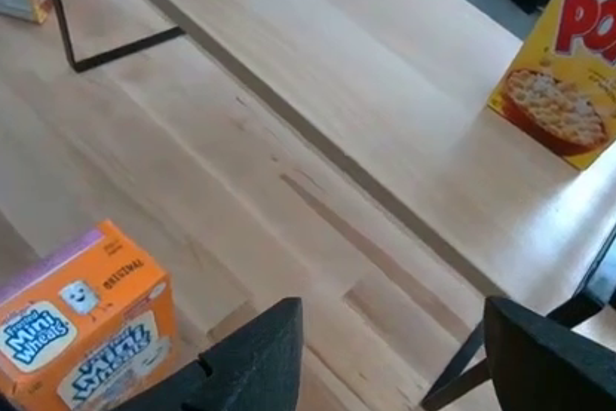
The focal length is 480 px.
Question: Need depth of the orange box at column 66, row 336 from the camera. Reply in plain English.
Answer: About 18.3 cm.

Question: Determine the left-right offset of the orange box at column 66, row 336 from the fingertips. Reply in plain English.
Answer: 12.1 cm to the left to line up with the orange box at column 66, row 336.

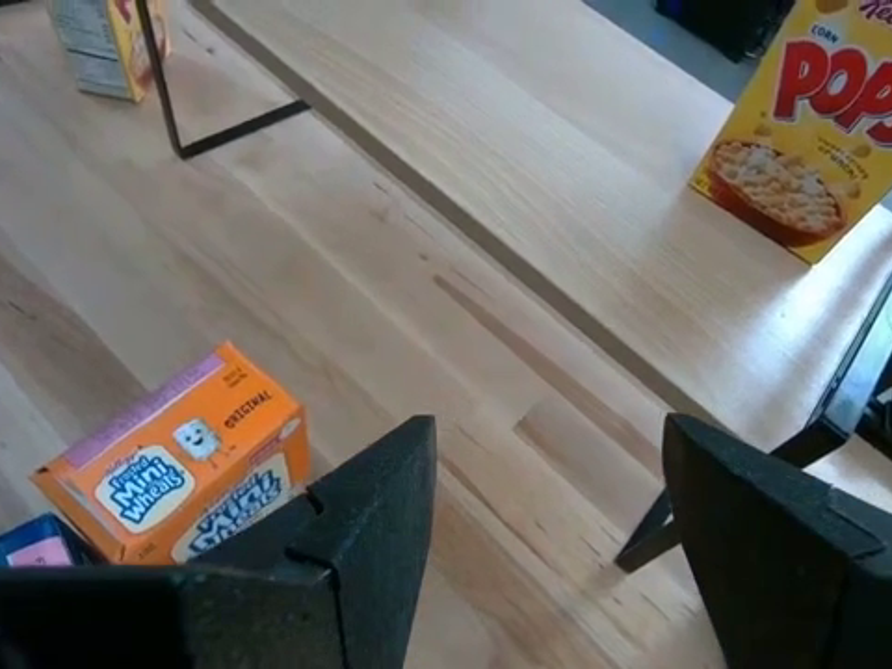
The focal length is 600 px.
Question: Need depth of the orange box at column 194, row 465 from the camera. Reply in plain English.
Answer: About 19.2 cm.

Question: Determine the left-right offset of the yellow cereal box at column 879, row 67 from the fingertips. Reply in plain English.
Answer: 12.9 cm to the right to line up with the yellow cereal box at column 879, row 67.

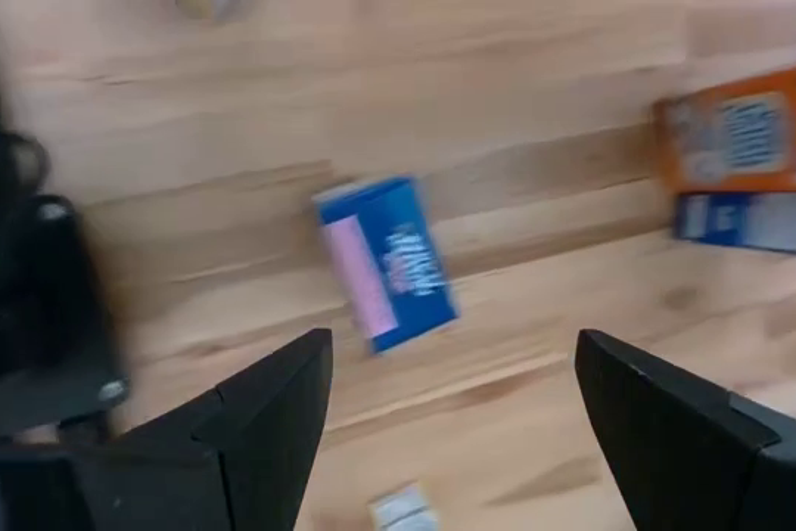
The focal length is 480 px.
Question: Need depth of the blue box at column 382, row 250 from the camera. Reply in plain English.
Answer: About 21.2 cm.

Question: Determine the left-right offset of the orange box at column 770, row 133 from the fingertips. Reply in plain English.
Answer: 21.1 cm to the right to line up with the orange box at column 770, row 133.

